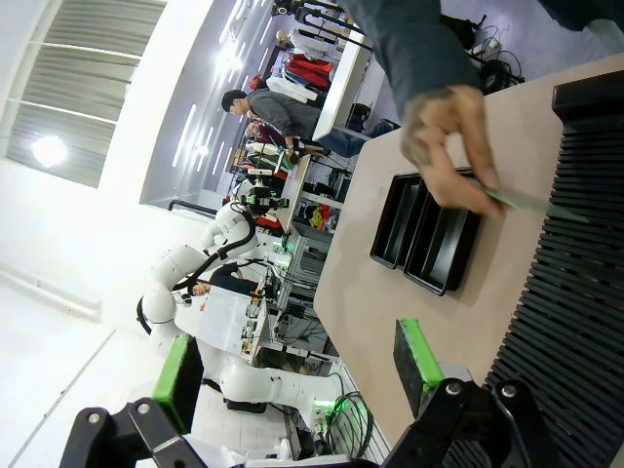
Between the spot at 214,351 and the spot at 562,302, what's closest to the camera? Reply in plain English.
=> Measured from the camera, the closer of the spot at 214,351 and the spot at 562,302 is the spot at 562,302.
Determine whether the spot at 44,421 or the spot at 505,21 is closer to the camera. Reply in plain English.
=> Out of the spot at 44,421 and the spot at 505,21, closest to the camera is the spot at 505,21.
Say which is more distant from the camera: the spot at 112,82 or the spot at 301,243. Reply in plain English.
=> Comparing the spot at 301,243 and the spot at 112,82, the more distant object is the spot at 112,82.
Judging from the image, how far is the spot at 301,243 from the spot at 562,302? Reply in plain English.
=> The direct distance between the spot at 301,243 and the spot at 562,302 works out to 8.1 ft.
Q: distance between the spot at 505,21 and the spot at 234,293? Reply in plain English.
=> The direct distance between the spot at 505,21 and the spot at 234,293 works out to 9.5 ft.
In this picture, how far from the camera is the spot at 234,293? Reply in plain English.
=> In this image, the depth of the spot at 234,293 is roughly 9.6 ft.
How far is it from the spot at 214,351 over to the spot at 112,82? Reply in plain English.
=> A straight line from the spot at 214,351 to the spot at 112,82 would be 14.7 ft long.
